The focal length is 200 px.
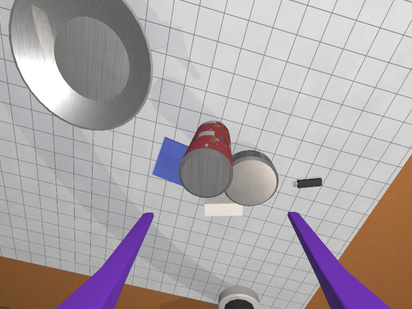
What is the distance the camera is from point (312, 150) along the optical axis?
1.016 ft

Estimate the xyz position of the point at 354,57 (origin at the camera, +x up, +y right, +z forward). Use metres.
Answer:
(0.125, 0.194, 0.261)

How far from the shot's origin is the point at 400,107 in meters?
0.276

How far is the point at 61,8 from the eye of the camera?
0.874 feet

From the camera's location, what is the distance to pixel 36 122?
33.4 centimetres

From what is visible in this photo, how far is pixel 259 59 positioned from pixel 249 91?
0.137ft

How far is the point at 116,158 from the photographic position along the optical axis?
1.130 ft

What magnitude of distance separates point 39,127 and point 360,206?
546mm

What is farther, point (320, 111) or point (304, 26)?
point (320, 111)

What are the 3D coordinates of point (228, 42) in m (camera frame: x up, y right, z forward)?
(0.145, 0.030, 0.269)

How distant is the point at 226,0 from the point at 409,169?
1197mm

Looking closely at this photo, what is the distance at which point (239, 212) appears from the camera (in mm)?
335

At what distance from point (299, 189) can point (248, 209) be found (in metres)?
0.094

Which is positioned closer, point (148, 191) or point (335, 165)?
point (335, 165)

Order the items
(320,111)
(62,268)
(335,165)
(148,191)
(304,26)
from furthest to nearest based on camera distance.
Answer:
1. (62,268)
2. (148,191)
3. (335,165)
4. (320,111)
5. (304,26)

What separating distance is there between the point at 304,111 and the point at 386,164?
0.529ft

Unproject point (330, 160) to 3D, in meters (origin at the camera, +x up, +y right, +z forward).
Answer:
(-0.010, 0.196, 0.312)

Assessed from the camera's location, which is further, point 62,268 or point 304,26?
point 62,268

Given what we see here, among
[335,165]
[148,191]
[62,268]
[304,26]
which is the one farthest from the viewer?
[62,268]

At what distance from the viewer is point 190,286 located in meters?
0.440

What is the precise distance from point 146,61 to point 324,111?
10.00 inches

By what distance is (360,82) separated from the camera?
0.271 metres

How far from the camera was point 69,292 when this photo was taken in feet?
4.793
